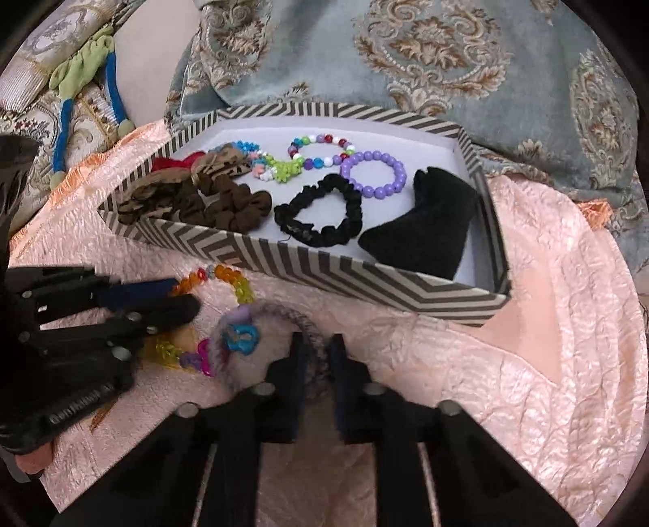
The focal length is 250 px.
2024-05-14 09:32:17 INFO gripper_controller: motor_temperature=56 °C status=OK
Would the chevron-striped cardboard box at pixel [325, 272] be farther from the viewpoint than the spot at [284, 462]? Write 1 for yes and 0 for no.
1
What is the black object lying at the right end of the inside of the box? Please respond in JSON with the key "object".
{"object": "sock"}
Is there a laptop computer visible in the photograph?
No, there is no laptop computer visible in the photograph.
Depth check: is the spot at [400, 259] in front of the spot at [267, 384] from the camera's point of view? Write 1 for yes and 0 for no.
0
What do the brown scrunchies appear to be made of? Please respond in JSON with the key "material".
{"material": "fabric"}
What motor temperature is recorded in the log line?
56 °C
